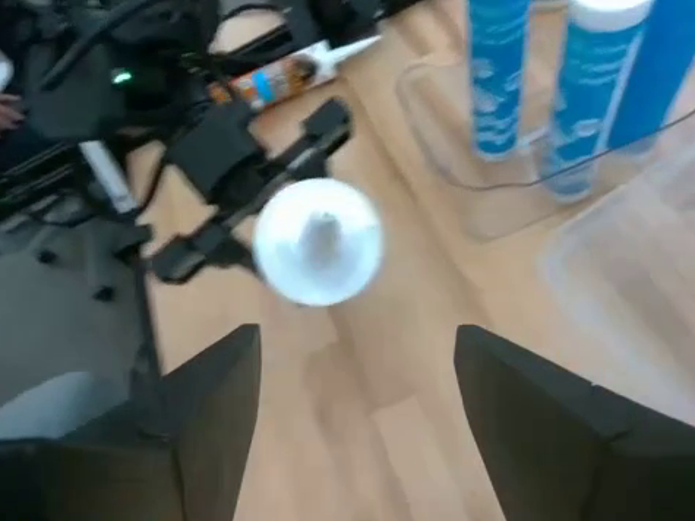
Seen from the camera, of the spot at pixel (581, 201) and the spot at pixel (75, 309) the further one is the spot at pixel (75, 309).
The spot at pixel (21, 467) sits 0.033m from the camera.
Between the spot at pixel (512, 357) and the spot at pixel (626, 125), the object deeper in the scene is the spot at pixel (626, 125).
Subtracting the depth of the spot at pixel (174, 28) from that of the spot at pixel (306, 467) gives 0.117m.
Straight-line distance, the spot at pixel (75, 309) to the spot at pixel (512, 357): 1.944m.
